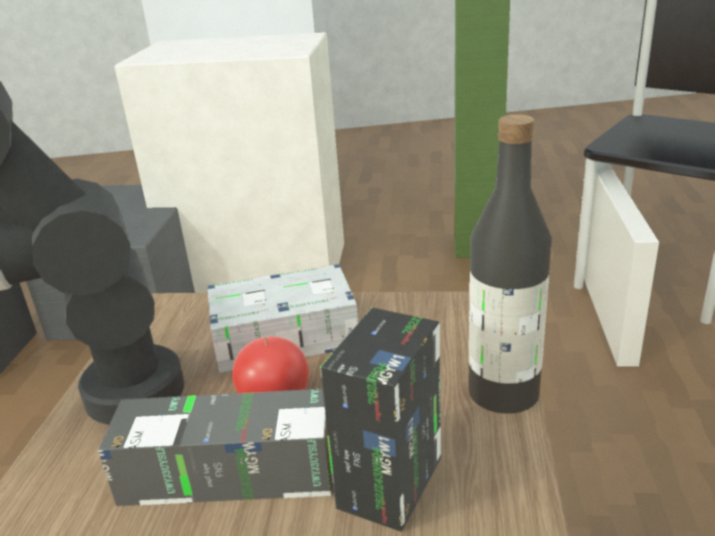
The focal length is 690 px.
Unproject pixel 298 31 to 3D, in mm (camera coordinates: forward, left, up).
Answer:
(2383, 207, 822)

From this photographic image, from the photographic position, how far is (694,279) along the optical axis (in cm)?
219.1

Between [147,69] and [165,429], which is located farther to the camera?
[147,69]

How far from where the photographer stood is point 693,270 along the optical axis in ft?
7.349

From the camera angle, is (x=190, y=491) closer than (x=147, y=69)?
Yes

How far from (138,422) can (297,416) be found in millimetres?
147

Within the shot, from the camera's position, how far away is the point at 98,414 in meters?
0.729

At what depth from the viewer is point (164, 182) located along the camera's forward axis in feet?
6.967

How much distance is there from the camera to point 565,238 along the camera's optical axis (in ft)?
8.182

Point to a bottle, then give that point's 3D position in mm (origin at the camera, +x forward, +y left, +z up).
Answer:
(508,281), at (637, -141, -13)

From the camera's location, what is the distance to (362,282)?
2.309 m

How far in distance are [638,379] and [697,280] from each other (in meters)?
0.592

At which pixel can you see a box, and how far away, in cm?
(218,448), 60.1 cm

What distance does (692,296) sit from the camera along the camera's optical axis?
2.104 metres

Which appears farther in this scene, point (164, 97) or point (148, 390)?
point (164, 97)

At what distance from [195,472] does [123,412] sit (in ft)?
0.305

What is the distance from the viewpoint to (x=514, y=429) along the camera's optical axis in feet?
2.268

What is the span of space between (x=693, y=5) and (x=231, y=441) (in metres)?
2.002

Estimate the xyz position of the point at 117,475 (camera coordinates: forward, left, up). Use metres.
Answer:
(0.617, 0.216, -0.187)
